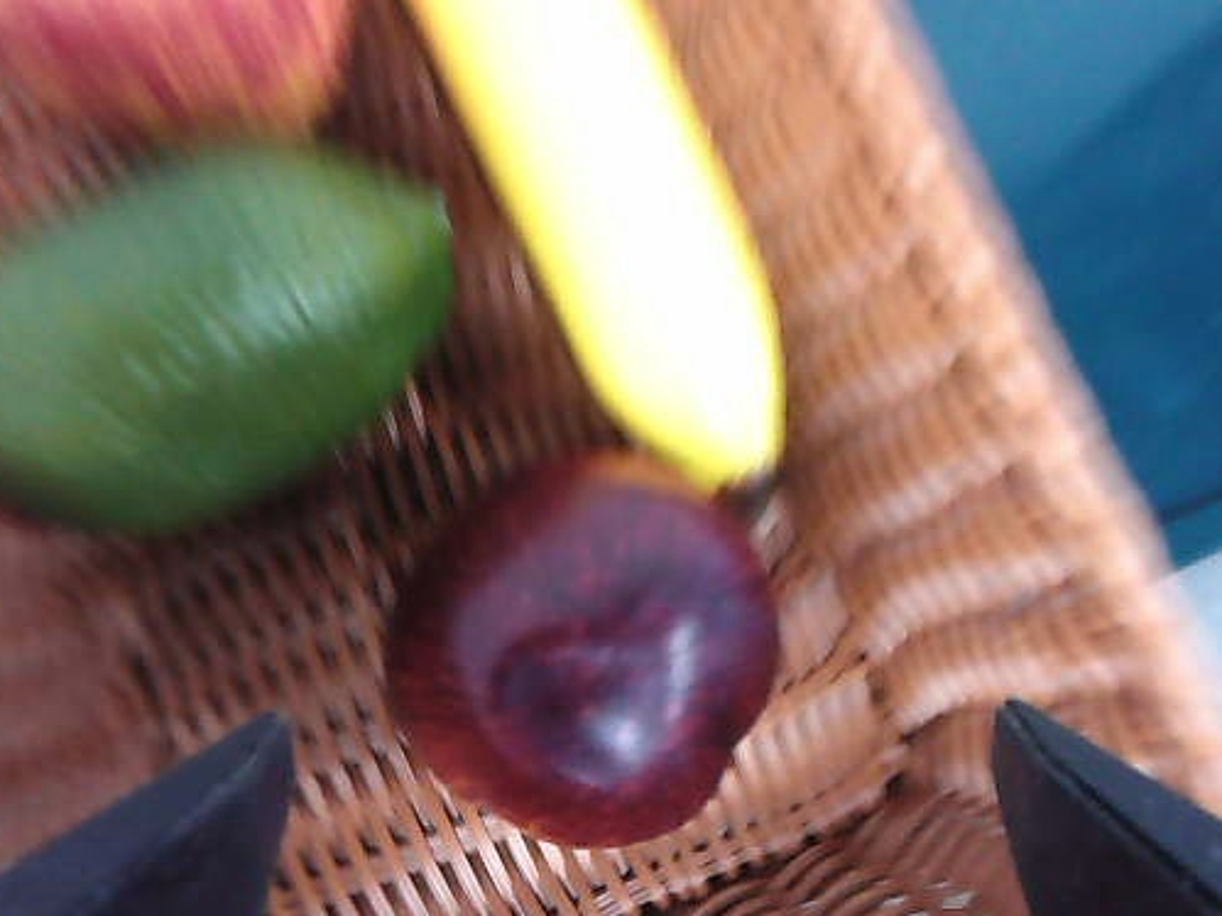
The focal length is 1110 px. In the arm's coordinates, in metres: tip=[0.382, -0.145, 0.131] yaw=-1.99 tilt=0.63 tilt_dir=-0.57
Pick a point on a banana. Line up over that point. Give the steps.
Banana: at (593, 155)
Going straight down, the gripper lands at: (628, 745)
Gap right in the picture: about -0.004 m
Gap up in the picture: about 0.100 m
Picture right, in the arm's axes = (cos(yaw), sin(yaw)) = (cos(-1.99), sin(-1.99)) = (-0.407, -0.913)
Picture up, in the arm's axes = (-sin(yaw), cos(yaw)) = (0.913, -0.407)
Move = gap right * picture right + gap up * picture up = -0.004 * (-0.407, -0.913) + 0.100 * (0.913, -0.407) = (0.093, -0.037) m
Target = tip + move = (0.382, -0.145) + (0.093, -0.037) = (0.475, -0.182) m
Distance to move = sqrt(0.093^2 + (-0.037)^2) = 0.100 m
Lined up before the move (within 0.02 m)? 0.100 >= 0.02, so no
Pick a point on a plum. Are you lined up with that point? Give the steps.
Plum: at (586, 650)
Going straight down, the gripper lands at: (628, 745)
Gap right in the picture: about -0.006 m
Gap up in the picture: about 0.014 m
Picture right, in the arm's axes = (cos(yaw), sin(yaw)) = (cos(-1.99), sin(-1.99)) = (-0.407, -0.913)
Picture up, in the arm's axes = (-sin(yaw), cos(yaw)) = (0.913, -0.407)
Move = gap right * picture right + gap up * picture up = -0.006 * (-0.407, -0.913) + 0.014 * (0.913, -0.407) = (0.015, 0.000) m
Target = tip + move = (0.382, -0.145) + (0.015, 0.000) = (0.397, -0.145) m
Distance to move = sqrt(0.015^2 + 0.000^2) = 0.015 m
Lined up (within 0.02 m)? 0.015 < 0.02, so yes
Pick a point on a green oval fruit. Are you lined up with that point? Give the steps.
Green oval fruit: at (192, 334)
Going straight down, the gripper lands at: (628, 745)
Gap right in the picture: about -0.065 m
Gap up in the picture: about 0.061 m
Picture right, in the arm's axes = (cos(yaw), sin(yaw)) = (cos(-1.99), sin(-1.99)) = (-0.407, -0.913)
Picture up, in the arm's axes = (-sin(yaw), cos(yaw)) = (0.913, -0.407)
Move = gap right * picture right + gap up * picture up = -0.065 * (-0.407, -0.913) + 0.061 * (0.913, -0.407) = (0.082, 0.035) m
Target = tip + move = (0.382, -0.145) + (0.082, 0.035) = (0.464, -0.110) m
Distance to move = sqrt(0.082^2 + 0.035^2) = 0.089 m
Lined up (within 0.02 m)? 0.089 >= 0.02, so no
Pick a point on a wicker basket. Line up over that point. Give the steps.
Wicker basket: at (924, 498)
Going straight down, the gripper lands at: (628, 745)
Gap right in the picture: about 0.056 m
Gap up in the picture: about 0.044 m
Picture right, in the arm's axes = (cos(yaw), sin(yaw)) = (cos(-1.99), sin(-1.99)) = (-0.407, -0.913)
Picture up, in the arm's axes = (-sin(yaw), cos(yaw)) = (0.913, -0.407)
Move = gap right * picture right + gap up * picture up = 0.056 * (-0.407, -0.913) + 0.044 * (0.913, -0.407) = (0.017, -0.069) m
Target = tip + move = (0.382, -0.145) + (0.017, -0.069) = (0.399, -0.214) m
Distance to move = sqrt(0.017^2 + (-0.069)^2) = 0.071 m
Lined up before the move (within 0.02 m)? 0.071 >= 0.02, so no
